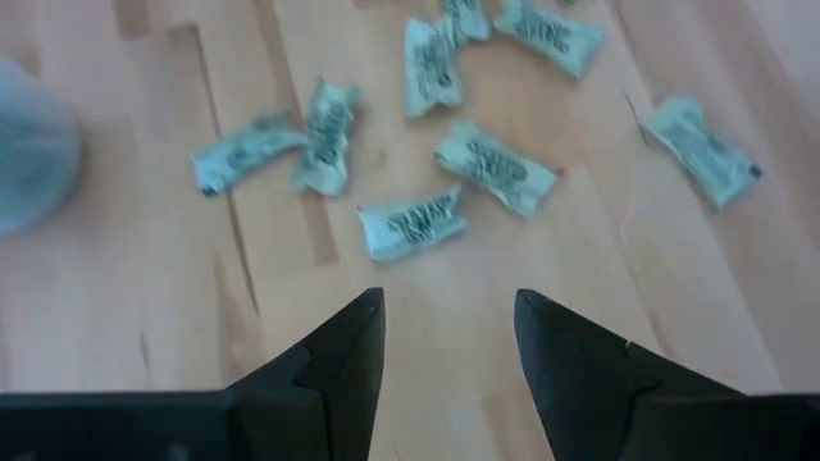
Based on the wrist camera, what up or down move of the end effector aligns it with the green-and-white sachet at (320,173)? Answer in cm.
up by 1.4
Relative to the gripper, where exactly is the pale green paper sachet at (470,154): left/right, above/below, ahead/behind? Answer in cm.
right by 1.7, up by 2.4, forward by 10.4
what's the forward distance to the green-and-white sachet at (320,173) from the fingertips along the gripper's axis
Answer in cm. Number only.
10.5
Relative to the gripper, how far over to the left or right is the green-and-white sachet at (320,173)? Answer in cm.
left by 5.6
